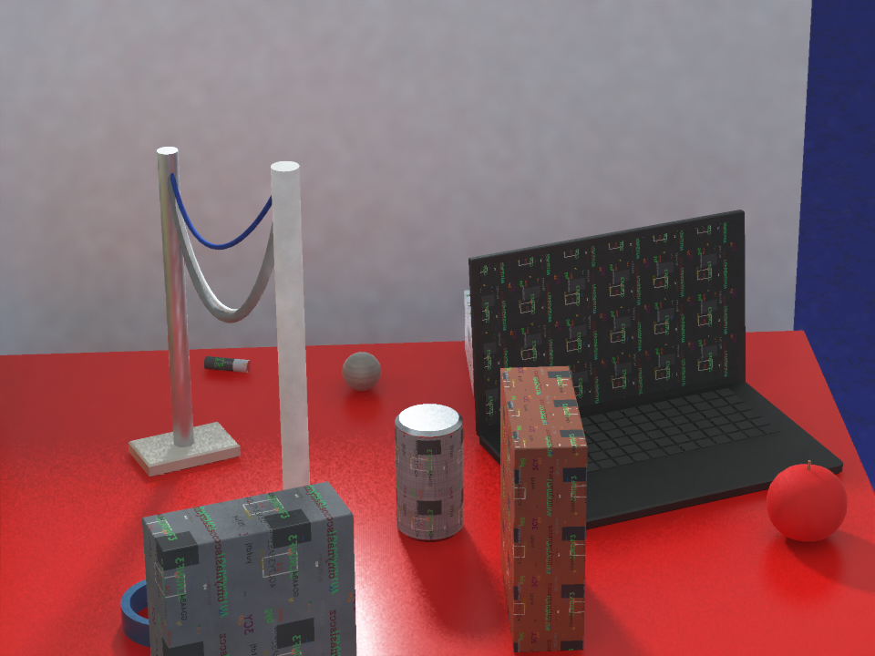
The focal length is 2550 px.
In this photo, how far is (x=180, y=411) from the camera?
2.623 m

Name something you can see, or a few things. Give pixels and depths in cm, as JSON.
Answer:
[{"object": "battery", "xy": [227, 364], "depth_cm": 283.0}, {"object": "can", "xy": [429, 472], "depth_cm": 245.1}]

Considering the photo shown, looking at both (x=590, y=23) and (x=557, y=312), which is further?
(x=590, y=23)

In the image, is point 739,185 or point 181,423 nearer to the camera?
point 181,423

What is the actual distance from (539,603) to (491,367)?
420 mm

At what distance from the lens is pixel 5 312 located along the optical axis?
297.9 cm

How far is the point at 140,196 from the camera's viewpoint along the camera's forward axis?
9.602 feet

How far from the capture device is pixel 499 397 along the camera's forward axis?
2.663 metres

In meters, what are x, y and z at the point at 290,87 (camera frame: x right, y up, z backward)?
(-0.167, 0.273, -2.880)

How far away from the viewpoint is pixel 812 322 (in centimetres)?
470.2

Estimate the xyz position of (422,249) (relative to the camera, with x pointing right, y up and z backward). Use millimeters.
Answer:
(-18, 92, -2974)

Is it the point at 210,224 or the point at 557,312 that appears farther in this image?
the point at 210,224

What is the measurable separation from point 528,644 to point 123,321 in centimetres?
87.5

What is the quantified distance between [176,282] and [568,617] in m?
0.558

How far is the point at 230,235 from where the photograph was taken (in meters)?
2.953

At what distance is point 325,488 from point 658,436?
613 mm

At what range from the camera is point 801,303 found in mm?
4779

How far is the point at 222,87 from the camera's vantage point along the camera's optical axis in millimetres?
2876
